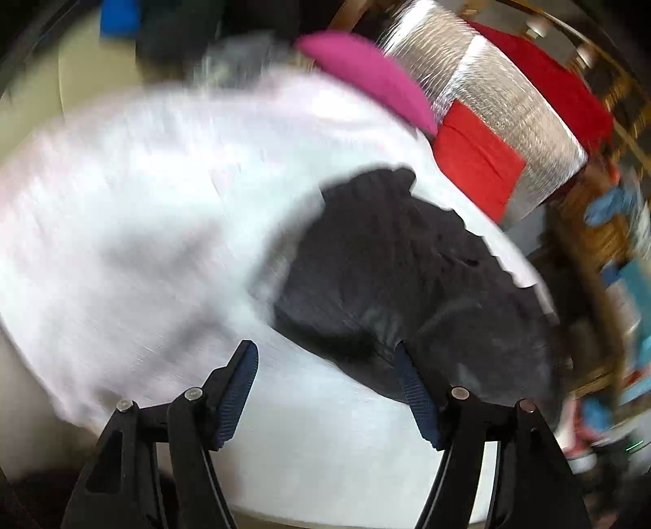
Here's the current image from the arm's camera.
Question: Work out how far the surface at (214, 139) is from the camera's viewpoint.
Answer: 32.9 cm

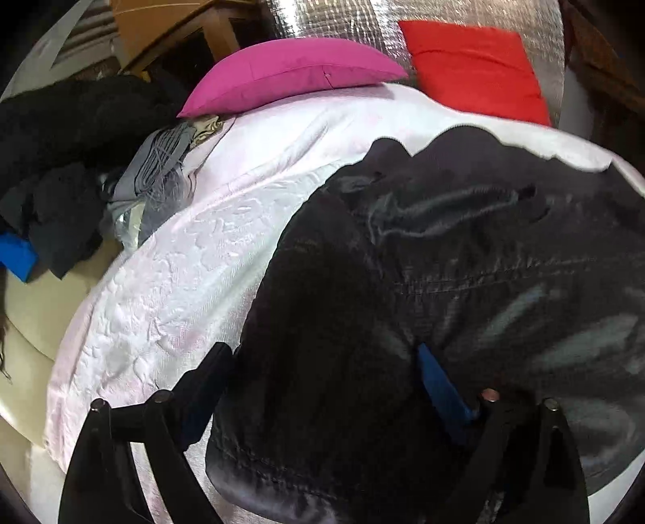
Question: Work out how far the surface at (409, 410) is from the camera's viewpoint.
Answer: 9.5 cm

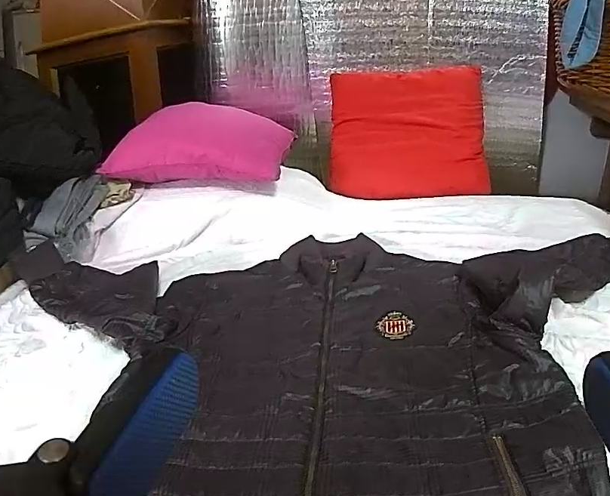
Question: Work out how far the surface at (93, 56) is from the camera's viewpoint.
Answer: 109.2 cm

